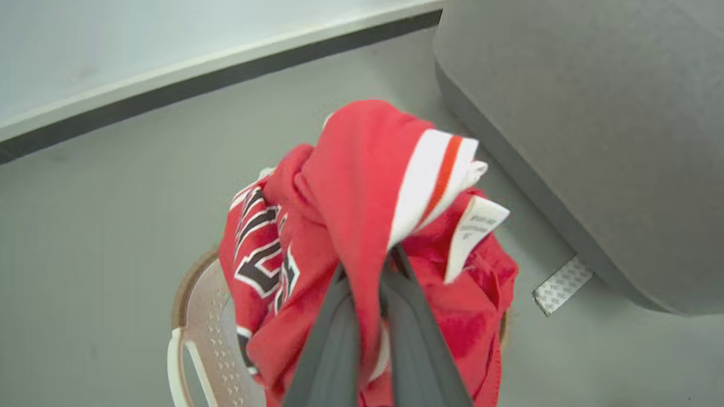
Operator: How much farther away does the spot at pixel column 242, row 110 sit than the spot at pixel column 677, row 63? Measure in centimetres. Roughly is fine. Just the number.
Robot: 31
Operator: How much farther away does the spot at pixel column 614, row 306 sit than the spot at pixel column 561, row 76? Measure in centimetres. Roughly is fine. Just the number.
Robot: 12
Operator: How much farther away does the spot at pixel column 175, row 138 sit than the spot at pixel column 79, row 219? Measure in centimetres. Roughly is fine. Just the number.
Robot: 8
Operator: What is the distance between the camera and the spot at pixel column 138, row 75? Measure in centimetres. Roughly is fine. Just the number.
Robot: 48
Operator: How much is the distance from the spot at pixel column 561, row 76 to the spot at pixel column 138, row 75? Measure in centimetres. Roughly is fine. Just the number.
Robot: 63
